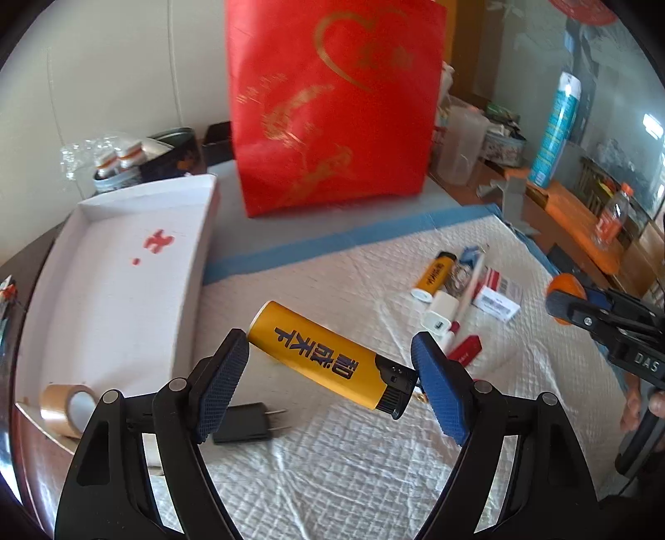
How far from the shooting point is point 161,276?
22.7 centimetres

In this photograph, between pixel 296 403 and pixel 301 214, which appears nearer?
pixel 296 403

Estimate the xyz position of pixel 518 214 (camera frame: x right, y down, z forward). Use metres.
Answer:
(0.330, -0.101, 0.352)

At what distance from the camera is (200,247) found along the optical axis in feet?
0.690

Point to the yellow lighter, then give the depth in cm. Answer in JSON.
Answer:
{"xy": [333, 359], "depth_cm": 10.3}

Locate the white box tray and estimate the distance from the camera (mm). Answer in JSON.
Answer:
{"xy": [125, 266], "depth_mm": 228}

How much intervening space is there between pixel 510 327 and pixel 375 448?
189mm

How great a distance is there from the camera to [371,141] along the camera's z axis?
259mm

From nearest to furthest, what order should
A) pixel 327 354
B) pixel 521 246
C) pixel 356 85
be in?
pixel 327 354, pixel 356 85, pixel 521 246

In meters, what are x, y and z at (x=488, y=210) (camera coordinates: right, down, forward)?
(0.272, -0.105, 0.368)

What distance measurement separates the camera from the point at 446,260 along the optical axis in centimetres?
26.6

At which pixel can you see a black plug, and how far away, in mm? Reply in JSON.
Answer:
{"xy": [249, 422], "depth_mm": 148}

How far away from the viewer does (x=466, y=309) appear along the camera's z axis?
0.768 feet

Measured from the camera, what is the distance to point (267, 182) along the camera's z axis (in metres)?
0.284

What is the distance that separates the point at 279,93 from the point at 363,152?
11.6cm

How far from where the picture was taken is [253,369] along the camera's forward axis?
0.634 ft

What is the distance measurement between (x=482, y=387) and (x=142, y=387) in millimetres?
238

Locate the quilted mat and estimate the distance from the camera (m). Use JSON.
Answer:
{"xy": [333, 457], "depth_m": 0.149}

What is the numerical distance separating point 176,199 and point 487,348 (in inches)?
15.45

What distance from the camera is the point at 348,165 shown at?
0.278 m
